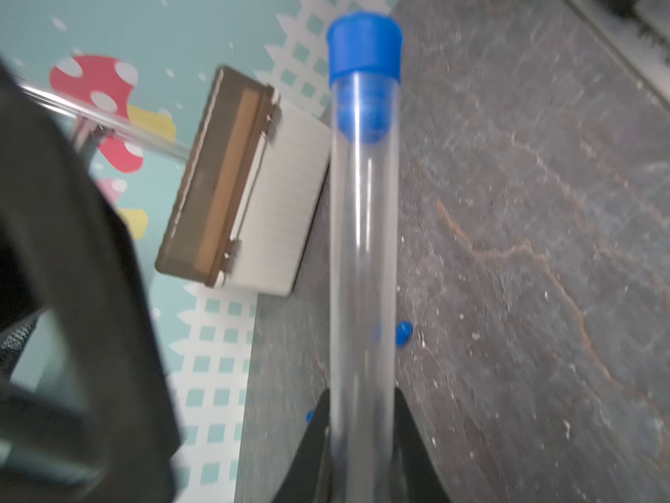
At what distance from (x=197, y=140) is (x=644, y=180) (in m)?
0.51

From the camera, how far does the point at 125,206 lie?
69.7 centimetres

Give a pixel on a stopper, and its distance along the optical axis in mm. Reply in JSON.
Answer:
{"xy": [403, 332], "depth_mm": 280}

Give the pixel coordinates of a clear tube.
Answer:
(363, 260)

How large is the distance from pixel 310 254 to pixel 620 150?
0.43 m

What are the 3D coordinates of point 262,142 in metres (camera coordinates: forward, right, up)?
(0.471, -0.114, 0.166)

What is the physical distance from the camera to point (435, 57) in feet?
1.15

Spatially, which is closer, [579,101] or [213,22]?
[579,101]

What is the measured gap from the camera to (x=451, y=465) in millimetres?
215

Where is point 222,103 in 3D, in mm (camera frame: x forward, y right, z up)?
(461, -173, 217)

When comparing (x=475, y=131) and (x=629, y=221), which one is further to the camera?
(x=475, y=131)

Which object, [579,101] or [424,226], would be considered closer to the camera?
[579,101]

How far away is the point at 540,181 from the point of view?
0.666 feet

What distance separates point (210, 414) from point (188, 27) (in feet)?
2.36

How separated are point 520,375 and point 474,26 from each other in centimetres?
34.1

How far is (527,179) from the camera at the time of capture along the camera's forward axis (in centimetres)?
21.2

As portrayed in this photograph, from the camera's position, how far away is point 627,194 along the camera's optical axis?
15.7 centimetres

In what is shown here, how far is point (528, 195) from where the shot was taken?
209 mm

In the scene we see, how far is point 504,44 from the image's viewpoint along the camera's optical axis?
26.1cm
